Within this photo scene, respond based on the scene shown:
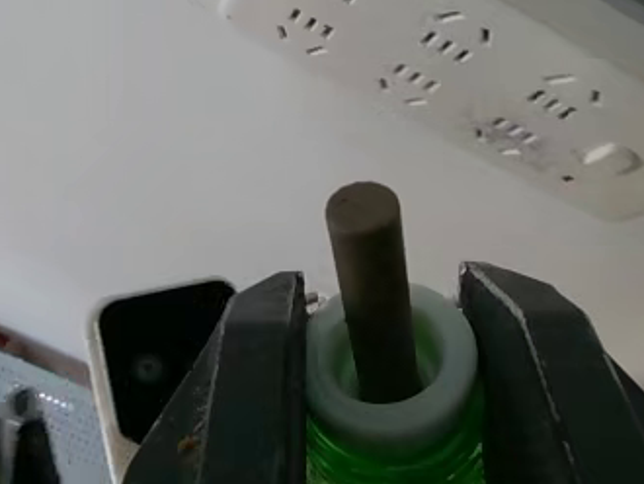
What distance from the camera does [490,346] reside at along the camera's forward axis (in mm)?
87

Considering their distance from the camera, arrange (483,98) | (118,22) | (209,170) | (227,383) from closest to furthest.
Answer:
(227,383) → (483,98) → (118,22) → (209,170)

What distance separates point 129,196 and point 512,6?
40.6cm

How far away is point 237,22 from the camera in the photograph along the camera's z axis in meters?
0.272

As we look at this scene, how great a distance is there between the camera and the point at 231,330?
0.261 ft

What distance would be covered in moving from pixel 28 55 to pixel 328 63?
0.748 ft

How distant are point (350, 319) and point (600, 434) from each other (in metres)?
0.030

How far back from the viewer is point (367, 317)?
8.4 centimetres

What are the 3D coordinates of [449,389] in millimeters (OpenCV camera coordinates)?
(14, 16, 84)

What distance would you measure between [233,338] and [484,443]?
31mm

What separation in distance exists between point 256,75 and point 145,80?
80 mm

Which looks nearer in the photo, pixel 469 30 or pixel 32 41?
pixel 469 30

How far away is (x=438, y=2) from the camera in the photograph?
226 millimetres

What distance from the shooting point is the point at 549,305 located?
0.083 m

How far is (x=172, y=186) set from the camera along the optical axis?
51.9 cm

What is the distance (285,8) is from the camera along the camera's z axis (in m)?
0.255

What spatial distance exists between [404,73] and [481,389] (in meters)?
0.192

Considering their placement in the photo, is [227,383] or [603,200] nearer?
[227,383]

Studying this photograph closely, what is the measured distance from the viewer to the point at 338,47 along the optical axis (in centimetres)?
26.4

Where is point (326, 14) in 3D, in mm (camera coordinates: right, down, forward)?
(2, -75, 250)

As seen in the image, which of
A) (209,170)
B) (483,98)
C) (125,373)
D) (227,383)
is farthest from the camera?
(209,170)

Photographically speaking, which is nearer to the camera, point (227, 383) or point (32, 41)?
point (227, 383)

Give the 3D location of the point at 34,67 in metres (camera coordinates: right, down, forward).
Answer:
(-0.166, -0.100, 0.434)
